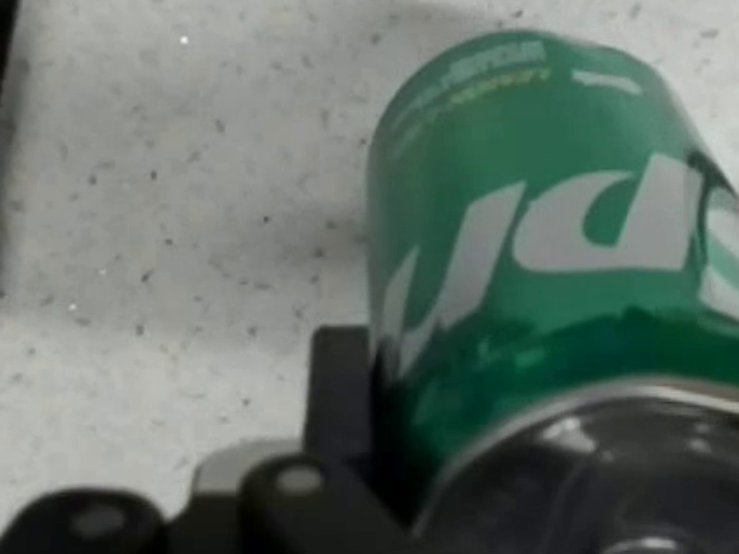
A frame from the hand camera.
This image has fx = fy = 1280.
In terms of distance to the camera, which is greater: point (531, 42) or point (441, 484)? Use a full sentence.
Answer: Checking point (531, 42) against point (441, 484), the farther from the camera turns out to be point (531, 42).
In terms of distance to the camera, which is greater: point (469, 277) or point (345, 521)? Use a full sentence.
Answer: Checking point (469, 277) against point (345, 521), the farther from the camera turns out to be point (469, 277).
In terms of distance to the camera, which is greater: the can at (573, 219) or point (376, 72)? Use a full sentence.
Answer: Checking the can at (573, 219) against point (376, 72), the farther from the camera turns out to be point (376, 72).
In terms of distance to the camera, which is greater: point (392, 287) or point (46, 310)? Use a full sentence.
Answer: Checking point (392, 287) against point (46, 310), the farther from the camera turns out to be point (46, 310).
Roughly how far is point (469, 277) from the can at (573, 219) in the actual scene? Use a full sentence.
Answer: The direct distance between point (469, 277) and the can at (573, 219) works out to 1.4 cm.
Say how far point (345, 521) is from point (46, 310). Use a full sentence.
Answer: The vector from point (345, 521) to point (46, 310) has a length of 17.0 cm.
